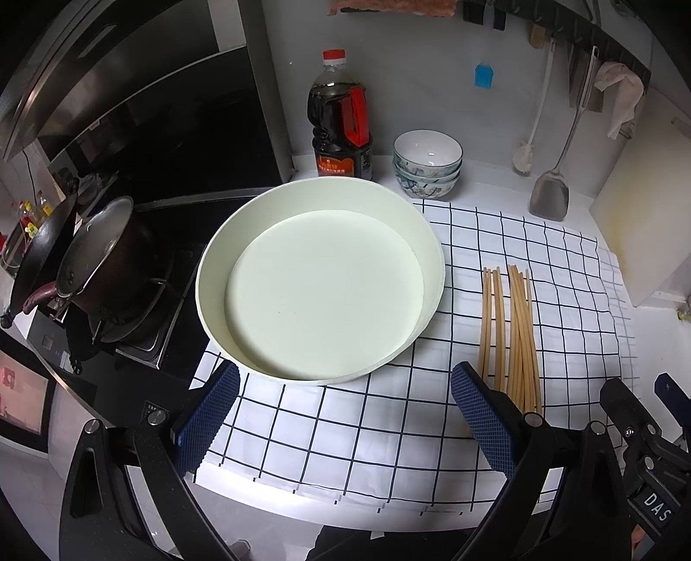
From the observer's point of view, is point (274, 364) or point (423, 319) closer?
point (423, 319)

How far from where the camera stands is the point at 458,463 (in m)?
0.23

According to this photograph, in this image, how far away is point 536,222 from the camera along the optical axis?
37.7cm

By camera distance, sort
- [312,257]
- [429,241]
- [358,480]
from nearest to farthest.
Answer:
1. [358,480]
2. [429,241]
3. [312,257]

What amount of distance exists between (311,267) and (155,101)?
1.461 feet

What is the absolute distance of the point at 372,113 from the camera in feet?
1.32

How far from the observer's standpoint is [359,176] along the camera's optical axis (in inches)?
16.45

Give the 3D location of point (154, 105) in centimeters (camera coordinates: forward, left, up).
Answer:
(30.8, 35.8, 34.4)

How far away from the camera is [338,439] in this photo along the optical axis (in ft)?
0.83

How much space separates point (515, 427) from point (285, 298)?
11.62 inches

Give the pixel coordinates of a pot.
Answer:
[104, 263]

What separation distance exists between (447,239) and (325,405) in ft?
0.97

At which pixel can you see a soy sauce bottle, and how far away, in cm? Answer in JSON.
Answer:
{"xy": [341, 117], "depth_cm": 33.1}

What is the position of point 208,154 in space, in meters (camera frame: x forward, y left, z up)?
(0.415, 0.264, 0.259)

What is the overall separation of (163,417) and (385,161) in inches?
20.26

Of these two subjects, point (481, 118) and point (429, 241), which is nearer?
point (429, 241)

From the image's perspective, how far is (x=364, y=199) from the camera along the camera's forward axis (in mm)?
371

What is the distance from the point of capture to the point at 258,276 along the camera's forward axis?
346 millimetres

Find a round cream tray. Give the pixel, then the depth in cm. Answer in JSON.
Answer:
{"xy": [320, 276], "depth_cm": 34.0}

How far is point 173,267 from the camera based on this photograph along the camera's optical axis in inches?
13.61
